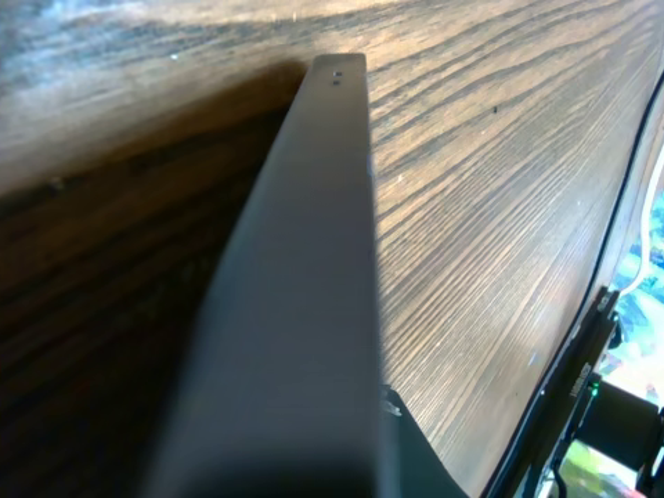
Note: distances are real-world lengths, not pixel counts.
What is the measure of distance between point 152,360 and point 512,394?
281mm

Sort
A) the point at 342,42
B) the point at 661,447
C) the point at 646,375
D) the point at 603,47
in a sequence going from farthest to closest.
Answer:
the point at 646,375
the point at 661,447
the point at 603,47
the point at 342,42

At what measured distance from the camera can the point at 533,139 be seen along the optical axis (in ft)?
0.514

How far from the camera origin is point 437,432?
188 mm

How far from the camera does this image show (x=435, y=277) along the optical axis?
132 millimetres

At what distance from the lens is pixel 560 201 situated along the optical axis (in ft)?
0.706

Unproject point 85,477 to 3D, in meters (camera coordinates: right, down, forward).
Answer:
(-0.035, 0.032, 0.064)

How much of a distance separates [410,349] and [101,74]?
0.111 m

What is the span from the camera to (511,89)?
5.05 inches

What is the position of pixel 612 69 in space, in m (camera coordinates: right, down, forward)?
(0.133, -0.085, 0.205)

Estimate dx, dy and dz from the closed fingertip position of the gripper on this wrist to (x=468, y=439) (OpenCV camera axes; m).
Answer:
(0.069, 0.068, 0.140)

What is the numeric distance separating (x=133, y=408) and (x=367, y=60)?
0.222 ft

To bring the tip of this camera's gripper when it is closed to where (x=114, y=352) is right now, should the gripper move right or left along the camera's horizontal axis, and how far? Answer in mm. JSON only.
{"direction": "left", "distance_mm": 33}

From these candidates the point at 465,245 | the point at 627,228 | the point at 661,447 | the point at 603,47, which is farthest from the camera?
the point at 627,228

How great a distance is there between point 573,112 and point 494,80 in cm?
8.6

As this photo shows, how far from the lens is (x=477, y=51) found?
0.107 metres

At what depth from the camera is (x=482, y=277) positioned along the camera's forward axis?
0.543 feet

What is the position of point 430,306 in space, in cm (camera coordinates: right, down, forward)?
(3.1, 1.8, 13.8)

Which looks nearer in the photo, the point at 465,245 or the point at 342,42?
the point at 342,42

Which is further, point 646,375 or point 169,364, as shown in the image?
point 646,375

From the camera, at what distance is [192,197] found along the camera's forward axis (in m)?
0.062

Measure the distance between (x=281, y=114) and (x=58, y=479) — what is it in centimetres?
6.2

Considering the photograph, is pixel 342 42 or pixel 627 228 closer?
pixel 342 42

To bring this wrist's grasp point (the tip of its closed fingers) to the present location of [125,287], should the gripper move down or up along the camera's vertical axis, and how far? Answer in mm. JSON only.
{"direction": "up", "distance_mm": 29}

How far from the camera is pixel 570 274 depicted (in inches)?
11.95

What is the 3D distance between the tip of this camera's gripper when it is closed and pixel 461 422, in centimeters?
14.2

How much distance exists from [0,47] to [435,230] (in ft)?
0.325
